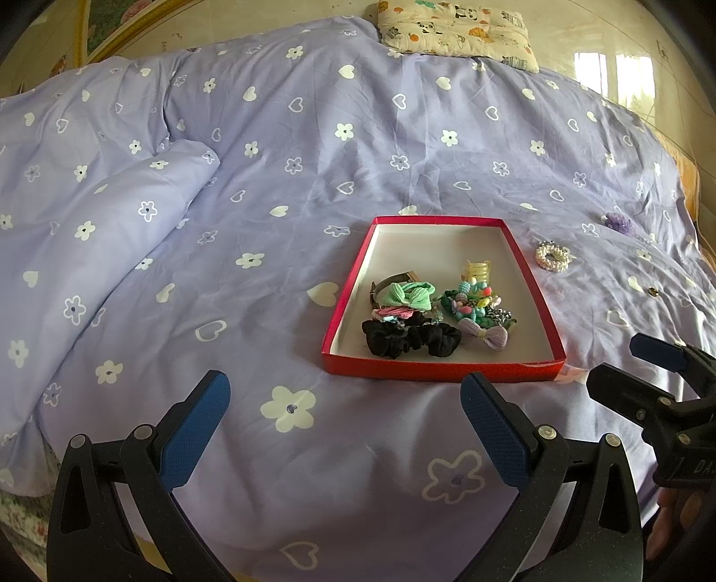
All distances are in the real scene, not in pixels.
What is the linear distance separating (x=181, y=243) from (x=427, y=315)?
45.8 centimetres

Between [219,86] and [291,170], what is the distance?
33.4 cm

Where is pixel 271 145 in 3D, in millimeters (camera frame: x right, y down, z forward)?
(-175, -353, 571)

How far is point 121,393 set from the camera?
0.692 ft

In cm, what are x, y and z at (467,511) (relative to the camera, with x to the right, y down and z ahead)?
(7.4, 13.1, 11.7)

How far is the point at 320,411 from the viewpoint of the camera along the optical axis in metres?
0.200

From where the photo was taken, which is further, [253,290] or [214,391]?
[253,290]

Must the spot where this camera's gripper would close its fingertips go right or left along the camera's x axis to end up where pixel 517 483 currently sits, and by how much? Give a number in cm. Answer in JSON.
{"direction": "right", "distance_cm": 5.0}

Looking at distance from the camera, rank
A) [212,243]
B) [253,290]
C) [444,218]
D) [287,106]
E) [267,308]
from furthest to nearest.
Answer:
[287,106]
[212,243]
[444,218]
[253,290]
[267,308]

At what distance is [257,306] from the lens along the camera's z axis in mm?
309

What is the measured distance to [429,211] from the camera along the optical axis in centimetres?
47.2

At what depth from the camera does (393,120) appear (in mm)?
512

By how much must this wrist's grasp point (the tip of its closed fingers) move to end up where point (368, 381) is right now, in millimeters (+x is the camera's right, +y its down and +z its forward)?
(20, 37, 91)

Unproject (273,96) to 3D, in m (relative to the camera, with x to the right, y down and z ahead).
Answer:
(-0.168, -0.465, 0.513)

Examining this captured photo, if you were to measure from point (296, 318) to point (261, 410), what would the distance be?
11.3 centimetres

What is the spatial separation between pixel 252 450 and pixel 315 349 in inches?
4.34

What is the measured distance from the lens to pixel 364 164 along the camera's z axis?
53.9 centimetres

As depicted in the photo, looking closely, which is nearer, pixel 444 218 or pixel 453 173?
pixel 444 218

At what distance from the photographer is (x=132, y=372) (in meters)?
0.234

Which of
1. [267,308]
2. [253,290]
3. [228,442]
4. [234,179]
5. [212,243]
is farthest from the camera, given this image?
[234,179]

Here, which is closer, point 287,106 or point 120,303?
point 120,303

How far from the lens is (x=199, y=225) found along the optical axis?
0.506 meters

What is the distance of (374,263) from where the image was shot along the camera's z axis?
1.218 ft

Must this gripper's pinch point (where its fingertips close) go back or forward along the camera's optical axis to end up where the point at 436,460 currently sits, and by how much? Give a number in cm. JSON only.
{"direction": "forward", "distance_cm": 1.9}

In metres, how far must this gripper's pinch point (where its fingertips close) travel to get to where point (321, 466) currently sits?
0.085

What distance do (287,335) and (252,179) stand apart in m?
0.465

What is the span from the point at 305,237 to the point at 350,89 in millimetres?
378
